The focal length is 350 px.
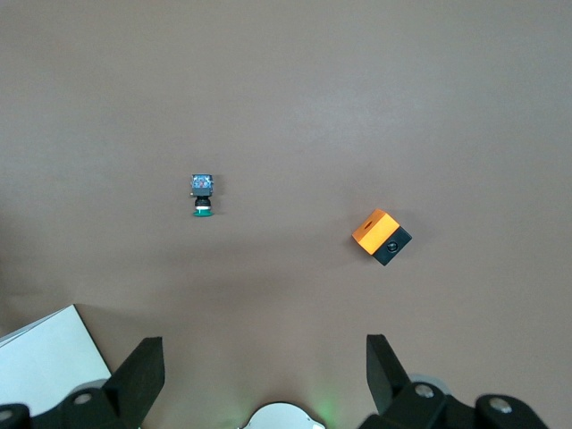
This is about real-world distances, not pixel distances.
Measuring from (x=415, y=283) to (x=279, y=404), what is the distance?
1.246 feet

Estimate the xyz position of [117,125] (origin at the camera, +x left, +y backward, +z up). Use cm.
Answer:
(32.7, -66.0, 17.4)

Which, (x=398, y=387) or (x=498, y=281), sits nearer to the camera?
(x=398, y=387)

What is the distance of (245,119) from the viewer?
653mm

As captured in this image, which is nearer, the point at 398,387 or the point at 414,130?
the point at 398,387

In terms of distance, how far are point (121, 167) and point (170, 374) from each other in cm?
44.2

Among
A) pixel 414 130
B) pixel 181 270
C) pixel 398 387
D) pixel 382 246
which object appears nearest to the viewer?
pixel 398 387

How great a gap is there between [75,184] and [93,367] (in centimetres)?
36.6

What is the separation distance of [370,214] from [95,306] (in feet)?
1.94

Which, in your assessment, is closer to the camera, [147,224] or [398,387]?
[398,387]

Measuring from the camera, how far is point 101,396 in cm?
10.7

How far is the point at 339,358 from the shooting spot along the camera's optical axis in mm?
715

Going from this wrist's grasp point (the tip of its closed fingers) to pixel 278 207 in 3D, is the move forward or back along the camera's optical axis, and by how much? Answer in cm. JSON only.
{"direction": "forward", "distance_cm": 51.1}

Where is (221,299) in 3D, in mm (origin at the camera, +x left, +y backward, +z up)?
(136, -702, -170)

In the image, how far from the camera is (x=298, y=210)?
2.211 ft

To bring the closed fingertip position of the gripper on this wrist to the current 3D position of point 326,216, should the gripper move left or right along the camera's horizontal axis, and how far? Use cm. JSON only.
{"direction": "right", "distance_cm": 8.6}

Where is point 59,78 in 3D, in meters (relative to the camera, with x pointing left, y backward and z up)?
(0.434, -0.650, 0.261)

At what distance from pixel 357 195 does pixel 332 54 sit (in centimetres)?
26.3

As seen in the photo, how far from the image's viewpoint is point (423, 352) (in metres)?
0.71

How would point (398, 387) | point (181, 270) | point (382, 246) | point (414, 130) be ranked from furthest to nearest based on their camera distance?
point (181, 270) → point (414, 130) → point (382, 246) → point (398, 387)

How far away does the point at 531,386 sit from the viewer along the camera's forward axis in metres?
0.71

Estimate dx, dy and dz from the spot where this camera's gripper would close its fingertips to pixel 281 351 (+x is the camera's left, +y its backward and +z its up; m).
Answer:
(0.002, -0.551, -0.222)

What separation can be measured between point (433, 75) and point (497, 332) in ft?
1.72

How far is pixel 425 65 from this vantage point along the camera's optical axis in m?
0.63

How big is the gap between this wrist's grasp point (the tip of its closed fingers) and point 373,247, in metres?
0.47

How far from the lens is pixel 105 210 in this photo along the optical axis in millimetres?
683

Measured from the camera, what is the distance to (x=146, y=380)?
5.20 inches
